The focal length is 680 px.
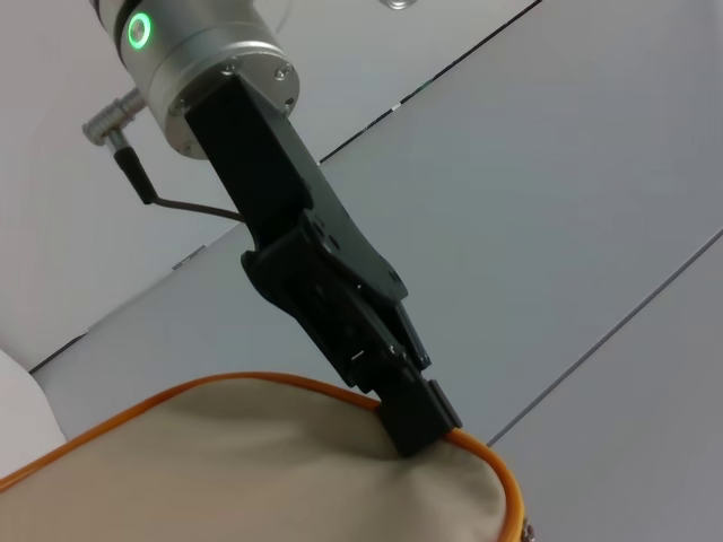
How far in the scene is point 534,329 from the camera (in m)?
0.593

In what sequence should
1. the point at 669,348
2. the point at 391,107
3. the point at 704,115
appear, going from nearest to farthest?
the point at 669,348
the point at 704,115
the point at 391,107

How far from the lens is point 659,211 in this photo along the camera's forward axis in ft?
2.061

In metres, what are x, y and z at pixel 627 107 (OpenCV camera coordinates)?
(0.269, -0.172, 0.720)

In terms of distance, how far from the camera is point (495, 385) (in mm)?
574

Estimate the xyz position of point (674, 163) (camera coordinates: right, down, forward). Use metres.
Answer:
(0.291, -0.104, 0.656)

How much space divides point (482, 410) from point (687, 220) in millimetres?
252

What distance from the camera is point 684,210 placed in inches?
24.43

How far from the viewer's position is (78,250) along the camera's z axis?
0.725 meters

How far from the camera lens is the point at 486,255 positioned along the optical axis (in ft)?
2.166

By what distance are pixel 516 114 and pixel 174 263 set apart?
425mm

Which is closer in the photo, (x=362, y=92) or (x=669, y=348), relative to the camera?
(x=669, y=348)

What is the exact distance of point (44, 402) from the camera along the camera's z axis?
0.706 meters

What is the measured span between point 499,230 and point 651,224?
136 millimetres

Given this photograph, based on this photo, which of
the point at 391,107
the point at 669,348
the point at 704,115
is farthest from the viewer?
the point at 391,107

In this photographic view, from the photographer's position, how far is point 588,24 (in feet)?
2.688

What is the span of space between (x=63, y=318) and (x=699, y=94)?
71.0cm

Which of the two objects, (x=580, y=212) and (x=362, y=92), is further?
(x=362, y=92)

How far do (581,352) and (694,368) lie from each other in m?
0.083

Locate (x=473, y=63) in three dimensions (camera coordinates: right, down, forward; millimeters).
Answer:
(128, -257, 844)

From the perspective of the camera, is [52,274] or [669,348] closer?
[669,348]

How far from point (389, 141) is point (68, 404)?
45.5cm

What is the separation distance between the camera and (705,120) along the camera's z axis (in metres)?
0.676
